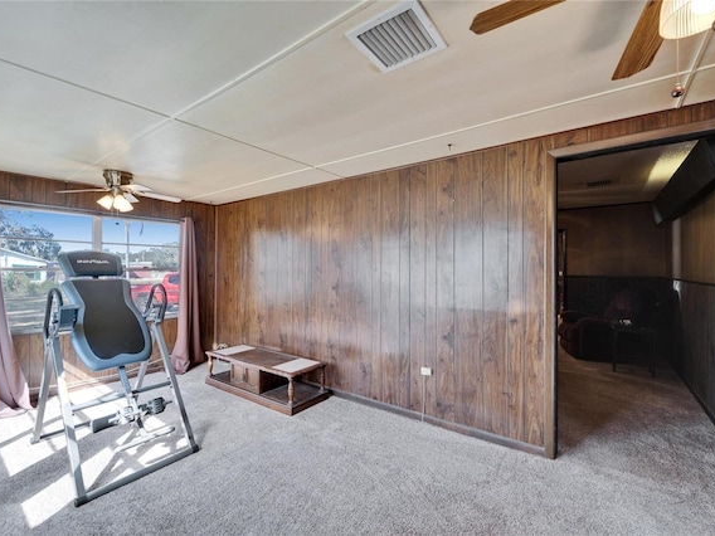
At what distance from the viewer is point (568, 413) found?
10.3 feet

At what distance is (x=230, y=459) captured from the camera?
252 cm

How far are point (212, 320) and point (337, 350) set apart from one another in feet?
8.51

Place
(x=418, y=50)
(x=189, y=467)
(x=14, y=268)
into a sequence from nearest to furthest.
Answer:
1. (x=418, y=50)
2. (x=189, y=467)
3. (x=14, y=268)

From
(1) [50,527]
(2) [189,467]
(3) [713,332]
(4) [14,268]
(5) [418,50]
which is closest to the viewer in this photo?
(5) [418,50]

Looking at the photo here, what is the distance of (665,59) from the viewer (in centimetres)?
154

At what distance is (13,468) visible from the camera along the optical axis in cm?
244

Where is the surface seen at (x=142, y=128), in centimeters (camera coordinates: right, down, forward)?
(-152, -99, 238)

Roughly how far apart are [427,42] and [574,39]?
25.1 inches

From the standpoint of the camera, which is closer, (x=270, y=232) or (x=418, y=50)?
(x=418, y=50)

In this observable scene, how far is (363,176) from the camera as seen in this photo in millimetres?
3538

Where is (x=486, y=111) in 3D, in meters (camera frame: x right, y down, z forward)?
(0.83, -1.00, 2.08)

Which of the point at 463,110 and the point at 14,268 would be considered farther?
the point at 14,268

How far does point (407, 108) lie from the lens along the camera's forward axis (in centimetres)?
206

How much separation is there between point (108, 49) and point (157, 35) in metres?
0.29

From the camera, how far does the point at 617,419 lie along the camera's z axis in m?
3.01

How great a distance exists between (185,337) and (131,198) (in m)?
2.14

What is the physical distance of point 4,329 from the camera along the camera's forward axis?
3.37 metres

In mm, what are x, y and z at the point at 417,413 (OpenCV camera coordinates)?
(574, 1379, 3118)

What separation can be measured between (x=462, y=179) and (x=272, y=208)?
8.67 ft

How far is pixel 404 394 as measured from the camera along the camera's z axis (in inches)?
127

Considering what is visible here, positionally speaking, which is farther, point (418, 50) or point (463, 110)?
point (463, 110)

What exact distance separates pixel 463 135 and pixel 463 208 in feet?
2.07
